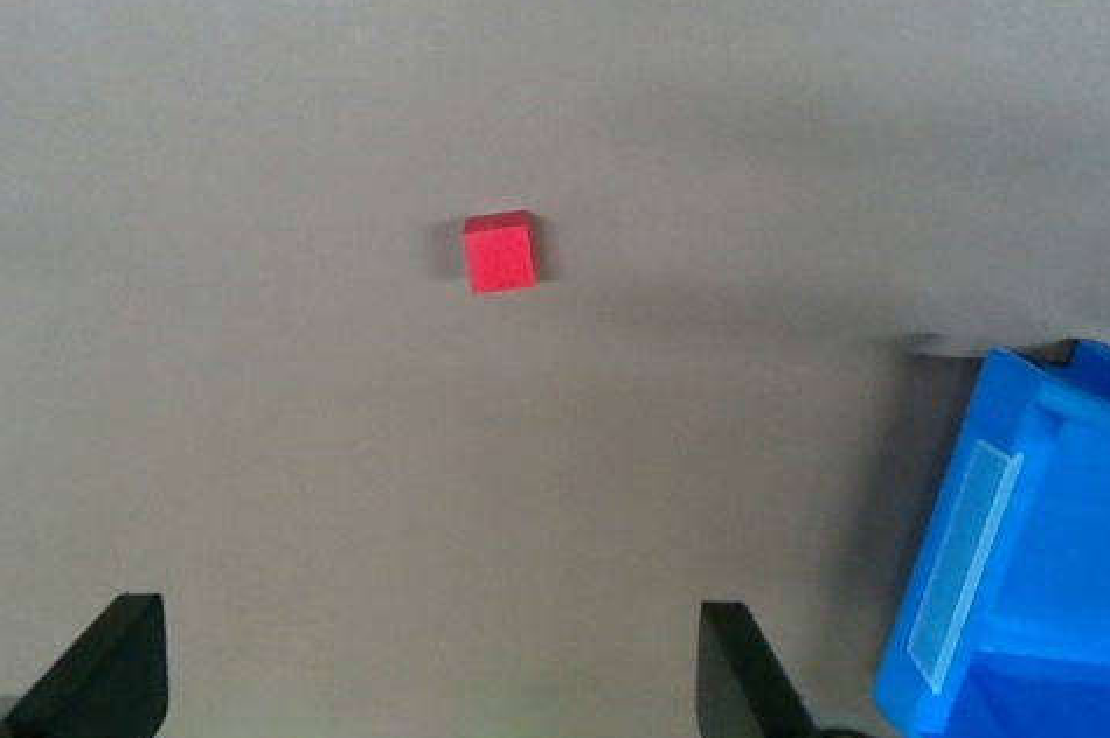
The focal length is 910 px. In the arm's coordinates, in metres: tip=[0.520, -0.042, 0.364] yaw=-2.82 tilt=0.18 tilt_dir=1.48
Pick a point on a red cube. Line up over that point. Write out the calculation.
Red cube: at (496, 241)
Where the gripper would land: (517, 273)
Gap right in the image ≈ -0.011 m
Gap up in the image ≈ 0.018 m
Image right, in the arm's axes = (cos(yaw), sin(yaw)) = (cos(-2.82), sin(-2.82)) = (-0.949, -0.316)
Image up, in the arm's axes = (-sin(yaw), cos(yaw)) = (0.316, -0.949)
Move = gap right × image right + gap up × image up = -0.011 × (-0.949, -0.316) + 0.018 × (0.316, -0.949) = (0.016, -0.014) m
New position = tip + move = (0.520, -0.042) + (0.016, -0.014) = (0.536, -0.056) m
Distance to move = √(0.016² + (-0.014)²) = 0.021 m
Lined up already (within 0.02 m)? 0.021 ≥ 0.02, so no
